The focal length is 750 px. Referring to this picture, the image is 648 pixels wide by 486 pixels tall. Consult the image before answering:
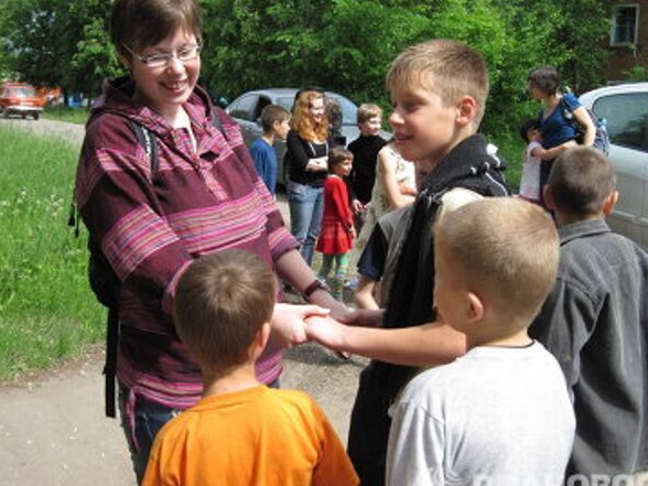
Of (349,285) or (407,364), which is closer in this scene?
(407,364)

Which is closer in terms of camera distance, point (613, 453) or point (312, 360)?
point (613, 453)

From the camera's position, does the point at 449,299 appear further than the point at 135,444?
No

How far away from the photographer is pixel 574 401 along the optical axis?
2.38 meters

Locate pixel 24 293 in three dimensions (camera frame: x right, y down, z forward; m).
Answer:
(-2.23, 0.38, 5.55)

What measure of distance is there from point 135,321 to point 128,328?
0.24 feet

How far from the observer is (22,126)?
22.3 metres

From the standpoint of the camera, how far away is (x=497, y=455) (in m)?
1.61

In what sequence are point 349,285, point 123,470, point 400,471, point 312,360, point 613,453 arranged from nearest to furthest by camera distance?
point 400,471 → point 613,453 → point 123,470 → point 312,360 → point 349,285

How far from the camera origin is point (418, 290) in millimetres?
2032

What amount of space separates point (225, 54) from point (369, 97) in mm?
7658

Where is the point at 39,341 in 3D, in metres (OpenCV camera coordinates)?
(-1.89, 0.65, 4.96)

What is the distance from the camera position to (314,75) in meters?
22.4

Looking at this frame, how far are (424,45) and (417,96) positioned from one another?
178mm

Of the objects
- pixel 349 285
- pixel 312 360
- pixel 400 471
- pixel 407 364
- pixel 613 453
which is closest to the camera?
pixel 400 471

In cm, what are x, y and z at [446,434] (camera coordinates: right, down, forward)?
(25, 40, 158)

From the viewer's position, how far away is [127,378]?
2147mm

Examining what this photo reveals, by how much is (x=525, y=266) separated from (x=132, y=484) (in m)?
2.64

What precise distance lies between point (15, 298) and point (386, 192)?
111 inches

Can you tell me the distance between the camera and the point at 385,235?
243 cm

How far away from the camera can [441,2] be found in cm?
2230

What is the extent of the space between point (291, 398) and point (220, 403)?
174 mm

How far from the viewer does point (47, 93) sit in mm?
50240
